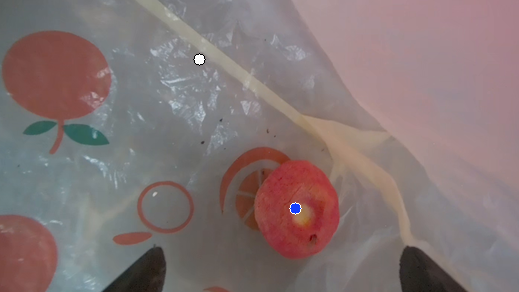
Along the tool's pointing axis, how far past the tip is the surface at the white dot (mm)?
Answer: Approximately 132 mm
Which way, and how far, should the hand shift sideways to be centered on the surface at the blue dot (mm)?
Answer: Right by 8 mm
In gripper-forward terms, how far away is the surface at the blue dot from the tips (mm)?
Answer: Approximately 62 mm
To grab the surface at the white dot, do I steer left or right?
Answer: Left
